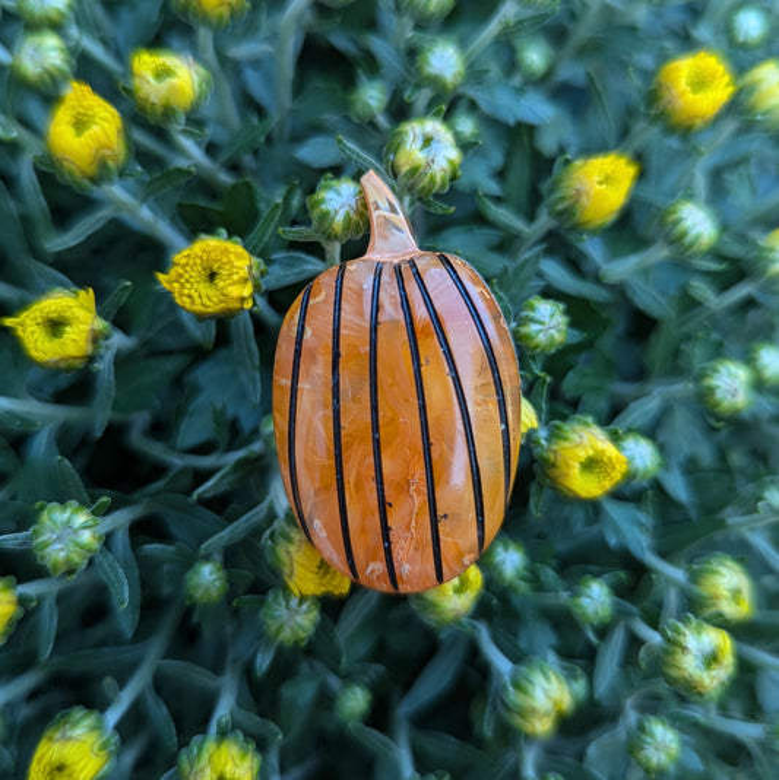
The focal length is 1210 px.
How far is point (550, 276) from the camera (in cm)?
21.2
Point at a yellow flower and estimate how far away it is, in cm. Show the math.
Position in the image: (212, 278)
Opposite edges: (157, 278), (257, 276)
Span in the image = √((257 - 157)² + (278 - 276)²) = 100 px
True span ≈ 1.5 cm
Depth = focal length · true span / span in the image = 1210 · 1.5 / 100 = 18.1 cm
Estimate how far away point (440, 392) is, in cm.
15.3
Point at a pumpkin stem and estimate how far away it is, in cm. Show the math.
Position in the image: (386, 221)
Opposite edges: (370, 171), (398, 257)
Span in the image = √((398 - 370)² + (257 - 171)²) = 90 px
True span ≈ 1.2 cm
Depth = focal length · true span / span in the image = 1210 · 1.2 / 90 = 16.1 cm
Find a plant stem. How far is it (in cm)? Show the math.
Position in the image: (145, 666)
Opposite edges: (110, 728), (183, 602)
Span in the image = √((183 - 110)² + (728 - 602)²) = 146 px
True span ≈ 2.4 cm
Depth = focal length · true span / span in the image = 1210 · 2.4 / 146 = 19.9 cm
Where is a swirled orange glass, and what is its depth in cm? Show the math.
Position in the image: (396, 411)
Opposite edges: (373, 174), (405, 592)
Span in the image = √((405 - 373)² + (592 - 174)²) = 419 px
True span ≈ 5.4 cm
Depth = focal length · true span / span in the image = 1210 · 5.4 / 419 = 15.6 cm
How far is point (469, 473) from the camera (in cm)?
15.6
